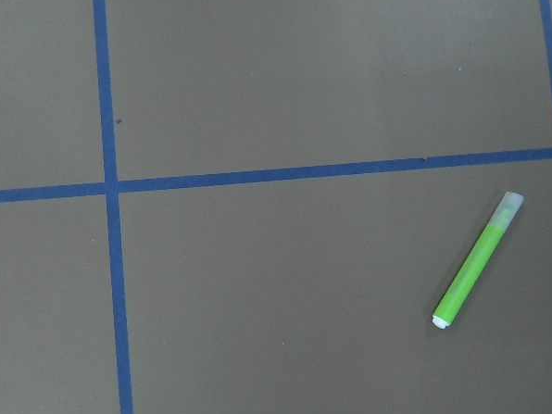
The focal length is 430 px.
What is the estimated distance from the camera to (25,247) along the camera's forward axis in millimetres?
349

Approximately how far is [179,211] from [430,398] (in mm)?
267

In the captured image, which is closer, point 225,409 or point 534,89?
point 225,409

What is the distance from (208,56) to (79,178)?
0.15m

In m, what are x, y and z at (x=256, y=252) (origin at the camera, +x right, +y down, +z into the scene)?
(-0.017, 0.039, 0.364)

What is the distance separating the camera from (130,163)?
1.186 ft

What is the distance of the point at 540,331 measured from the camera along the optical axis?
0.38 metres

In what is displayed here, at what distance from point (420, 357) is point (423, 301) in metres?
0.05

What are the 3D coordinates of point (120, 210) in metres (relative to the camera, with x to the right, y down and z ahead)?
(-0.129, 0.003, 0.358)

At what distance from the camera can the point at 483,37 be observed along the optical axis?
0.40 metres

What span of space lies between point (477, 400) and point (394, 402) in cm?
7.4

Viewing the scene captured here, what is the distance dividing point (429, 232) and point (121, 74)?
29.8cm

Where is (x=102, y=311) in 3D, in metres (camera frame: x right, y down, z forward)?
(-0.142, 0.086, 0.350)

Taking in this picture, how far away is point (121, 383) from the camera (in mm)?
347

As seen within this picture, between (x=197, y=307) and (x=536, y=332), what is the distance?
0.30 meters

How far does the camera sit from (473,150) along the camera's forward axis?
386 mm

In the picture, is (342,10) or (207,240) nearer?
(207,240)

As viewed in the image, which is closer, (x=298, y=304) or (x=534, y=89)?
(x=298, y=304)

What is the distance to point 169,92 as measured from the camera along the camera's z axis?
1.210 ft

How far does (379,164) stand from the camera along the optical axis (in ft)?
1.24

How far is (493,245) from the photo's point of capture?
36.8 centimetres
